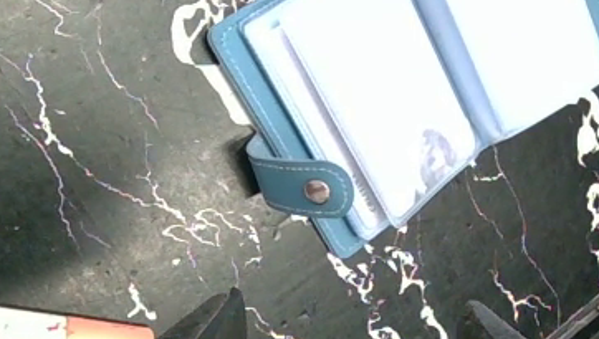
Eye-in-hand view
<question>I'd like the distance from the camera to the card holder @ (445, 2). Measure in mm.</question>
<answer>That's 277 millimeters.</answer>
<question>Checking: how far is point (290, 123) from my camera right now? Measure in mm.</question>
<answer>It's roughly 266 millimeters from the lens.</answer>
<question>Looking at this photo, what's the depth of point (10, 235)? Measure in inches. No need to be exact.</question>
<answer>Approximately 9 inches.</answer>
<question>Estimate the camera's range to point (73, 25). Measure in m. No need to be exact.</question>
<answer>Its depth is about 0.24 meters.</answer>
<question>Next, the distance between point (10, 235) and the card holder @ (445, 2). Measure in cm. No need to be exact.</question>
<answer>That's roughly 18 centimeters.</answer>
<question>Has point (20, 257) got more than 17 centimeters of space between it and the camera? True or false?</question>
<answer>True.</answer>
